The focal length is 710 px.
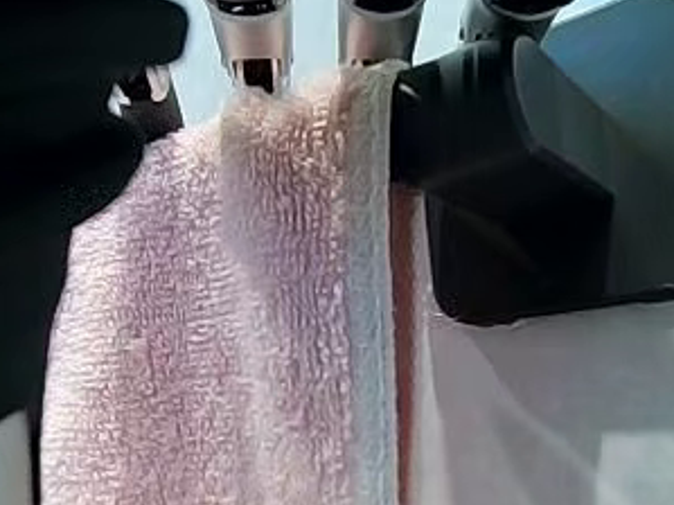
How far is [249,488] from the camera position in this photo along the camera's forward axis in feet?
0.52

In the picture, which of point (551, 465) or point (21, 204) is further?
point (551, 465)

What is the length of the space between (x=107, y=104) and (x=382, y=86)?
0.285 feet

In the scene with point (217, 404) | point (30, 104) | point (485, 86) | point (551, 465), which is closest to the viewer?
point (30, 104)

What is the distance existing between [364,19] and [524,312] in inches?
3.81

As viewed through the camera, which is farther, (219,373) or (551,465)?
(551,465)

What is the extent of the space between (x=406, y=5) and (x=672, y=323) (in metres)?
0.11

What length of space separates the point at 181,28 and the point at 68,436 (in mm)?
133

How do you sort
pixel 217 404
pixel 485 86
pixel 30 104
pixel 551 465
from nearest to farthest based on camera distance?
pixel 30 104
pixel 485 86
pixel 217 404
pixel 551 465

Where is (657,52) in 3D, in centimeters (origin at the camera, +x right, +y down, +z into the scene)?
(8.5, -5.2, 19.9)

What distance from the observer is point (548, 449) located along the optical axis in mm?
195

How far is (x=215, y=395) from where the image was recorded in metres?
0.16

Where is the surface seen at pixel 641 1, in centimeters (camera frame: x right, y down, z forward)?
(8.2, -6.7, 20.5)

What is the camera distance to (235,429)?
0.16 metres

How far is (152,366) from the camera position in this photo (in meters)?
0.17

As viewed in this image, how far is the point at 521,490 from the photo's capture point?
0.644 feet

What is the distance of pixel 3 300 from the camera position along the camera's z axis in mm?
61

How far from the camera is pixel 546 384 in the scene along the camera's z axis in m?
0.20

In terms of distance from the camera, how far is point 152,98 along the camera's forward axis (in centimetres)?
14.0

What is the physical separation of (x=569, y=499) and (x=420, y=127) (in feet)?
0.38

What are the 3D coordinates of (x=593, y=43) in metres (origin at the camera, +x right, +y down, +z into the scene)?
(0.071, -0.057, 0.208)

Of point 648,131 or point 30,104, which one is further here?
point 648,131
